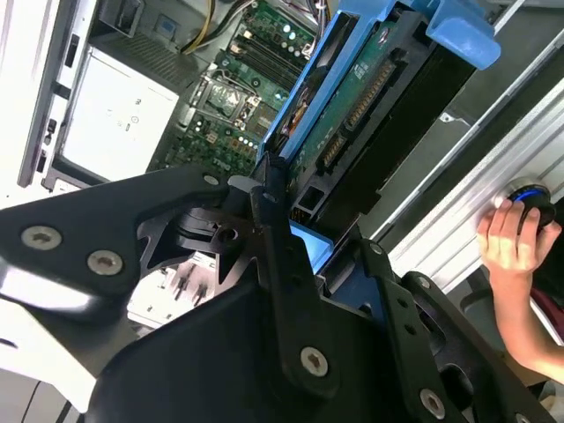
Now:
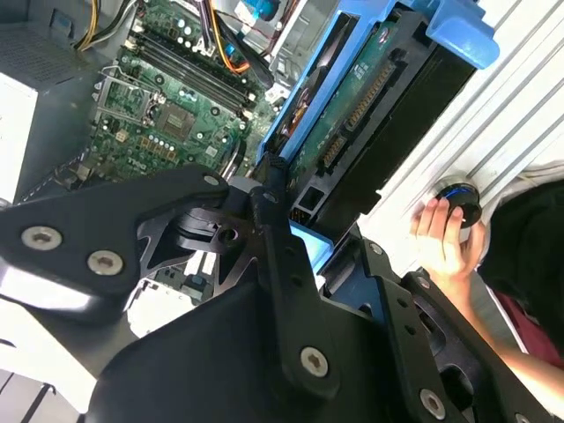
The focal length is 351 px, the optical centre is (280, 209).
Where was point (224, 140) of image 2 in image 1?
hidden
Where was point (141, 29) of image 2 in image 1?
[250, 34]
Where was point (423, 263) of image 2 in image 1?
[487, 262]
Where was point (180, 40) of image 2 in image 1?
[284, 44]
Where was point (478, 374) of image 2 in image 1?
on the gripper
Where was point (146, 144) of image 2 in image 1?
[235, 146]
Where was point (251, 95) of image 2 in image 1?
hidden
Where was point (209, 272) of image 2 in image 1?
hidden
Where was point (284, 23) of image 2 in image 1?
hidden
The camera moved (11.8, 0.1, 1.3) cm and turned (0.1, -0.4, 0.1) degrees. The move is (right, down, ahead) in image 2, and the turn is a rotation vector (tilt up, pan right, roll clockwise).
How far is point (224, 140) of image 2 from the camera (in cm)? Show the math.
Same point in image 1: hidden, so can't triangulate
Depth by eye ≈ 44.8 cm
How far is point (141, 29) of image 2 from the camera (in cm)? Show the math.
Same point in image 1: (250, 34)
Lens distortion: small
With the camera's turn undone = (250, 34) rotated by (-0.1, 0.4, -0.1) degrees = (252, 35)
Shift in x = 252 − 141 = 111 px
Pixels from centre = 252 − 280 = -28 px
Depth = (focal length × move right − pixels from centre × move ahead) / shift = (351 × 11.8 − (-28) × 1.3) / 111 = (4141.8 − (-36.4)) / 111 = 4178.2 / 111 = 37.6 cm
